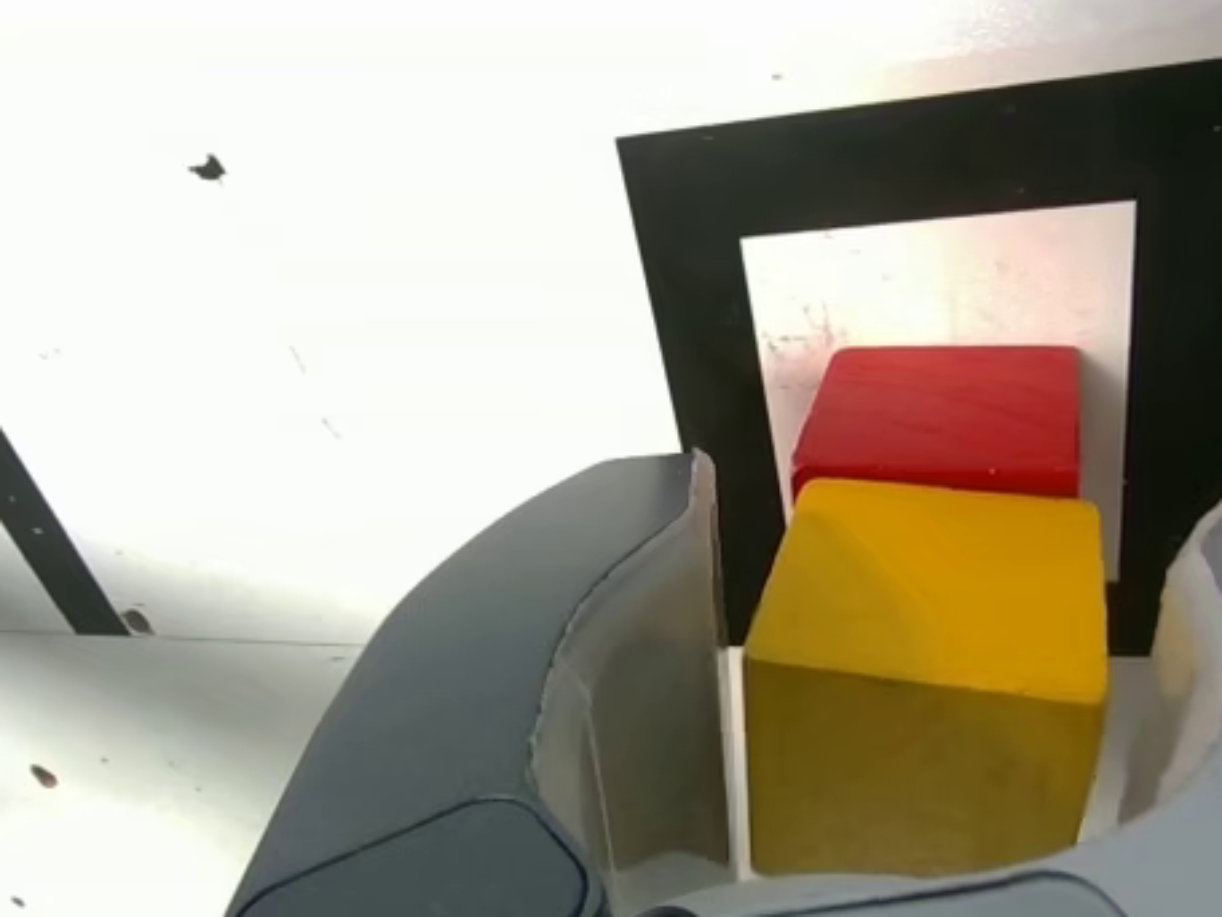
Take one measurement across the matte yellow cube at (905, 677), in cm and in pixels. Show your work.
Physical size: about 3.9 cm
Edges: (746, 677), (1105, 677)
Apparent size = 1105 - 746 = 359 px
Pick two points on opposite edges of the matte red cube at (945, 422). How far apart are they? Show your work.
Physical size: about 3.9 cm
Edges: (807, 422), (1078, 422)
Apparent size = 1078 - 807 = 271 px
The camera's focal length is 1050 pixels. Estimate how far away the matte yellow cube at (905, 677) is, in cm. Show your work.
Depth = focal length * physical size / apparent size = 1050 * 3.9 / 359 = 11.4 cm
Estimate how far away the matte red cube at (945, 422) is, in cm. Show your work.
Depth = focal length * physical size / apparent size = 1050 * 3.9 / 271 = 15.1 cm
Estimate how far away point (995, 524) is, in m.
0.134
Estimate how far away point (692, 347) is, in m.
0.188
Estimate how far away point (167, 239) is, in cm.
20.3
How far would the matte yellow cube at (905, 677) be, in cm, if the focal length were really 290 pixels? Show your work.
Depth = focal length * physical size / apparent size = 290 * 3.9 / 359 = 3.2 cm
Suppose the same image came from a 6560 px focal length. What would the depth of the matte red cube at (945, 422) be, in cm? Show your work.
Depth = focal length * physical size / apparent size = 6560 * 3.9 / 271 = 94.4 cm
